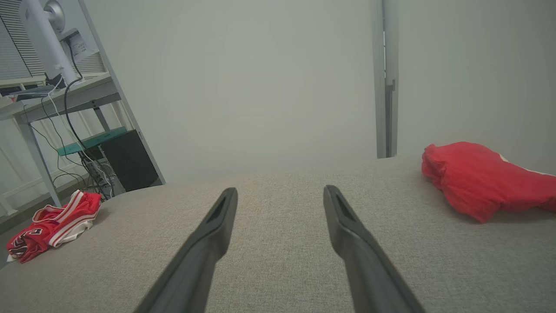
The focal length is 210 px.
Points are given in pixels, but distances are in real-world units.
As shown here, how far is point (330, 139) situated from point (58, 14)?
1.28m

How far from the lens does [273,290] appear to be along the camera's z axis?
0.24m

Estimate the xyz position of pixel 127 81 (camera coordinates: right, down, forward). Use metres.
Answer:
(-0.599, -0.367, 0.837)

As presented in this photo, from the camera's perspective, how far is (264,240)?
1.005 ft

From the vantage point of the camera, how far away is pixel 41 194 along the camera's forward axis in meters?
2.00

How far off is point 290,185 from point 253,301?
0.25 metres

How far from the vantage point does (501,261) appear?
20.9 centimetres

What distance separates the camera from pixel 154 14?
0.71 meters

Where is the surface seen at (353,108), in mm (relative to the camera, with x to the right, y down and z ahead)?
(255, -223, 726)

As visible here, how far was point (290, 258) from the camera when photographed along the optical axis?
269 mm

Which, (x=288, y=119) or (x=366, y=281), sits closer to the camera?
(x=366, y=281)

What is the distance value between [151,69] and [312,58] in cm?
60.0

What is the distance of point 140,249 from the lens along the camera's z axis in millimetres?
353

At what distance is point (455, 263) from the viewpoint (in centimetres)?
21.9

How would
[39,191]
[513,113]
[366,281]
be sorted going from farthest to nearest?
1. [39,191]
2. [513,113]
3. [366,281]

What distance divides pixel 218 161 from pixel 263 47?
1.549 feet

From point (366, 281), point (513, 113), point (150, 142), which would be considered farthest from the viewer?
point (150, 142)

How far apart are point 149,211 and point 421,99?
83.5 centimetres

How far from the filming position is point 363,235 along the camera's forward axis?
75 mm

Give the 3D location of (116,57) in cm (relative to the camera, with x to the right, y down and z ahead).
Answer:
(-62.1, -44.7, 80.0)

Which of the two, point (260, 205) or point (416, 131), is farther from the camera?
point (416, 131)

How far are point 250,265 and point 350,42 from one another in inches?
27.06

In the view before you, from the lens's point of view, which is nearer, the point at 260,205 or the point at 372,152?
the point at 260,205
